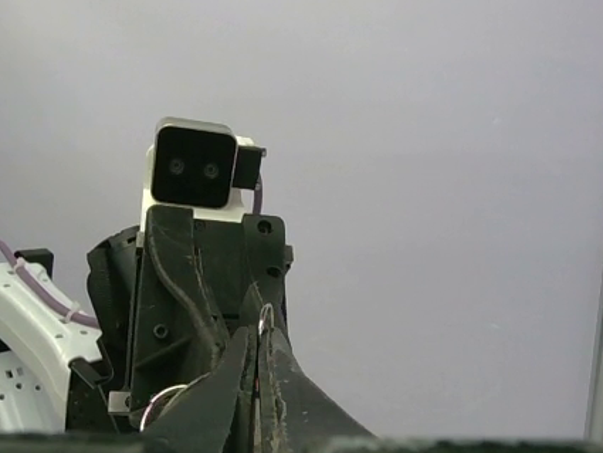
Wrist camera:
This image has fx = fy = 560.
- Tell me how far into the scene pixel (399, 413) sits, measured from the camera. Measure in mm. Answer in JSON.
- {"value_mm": 843}
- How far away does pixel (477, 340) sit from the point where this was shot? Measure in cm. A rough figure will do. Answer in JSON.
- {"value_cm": 86}
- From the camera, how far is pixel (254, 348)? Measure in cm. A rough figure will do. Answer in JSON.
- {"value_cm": 13}
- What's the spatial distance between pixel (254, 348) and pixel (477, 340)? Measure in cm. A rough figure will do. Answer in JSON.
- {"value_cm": 80}
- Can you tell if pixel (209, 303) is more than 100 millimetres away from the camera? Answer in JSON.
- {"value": true}
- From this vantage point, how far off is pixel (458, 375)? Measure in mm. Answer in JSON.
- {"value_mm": 858}
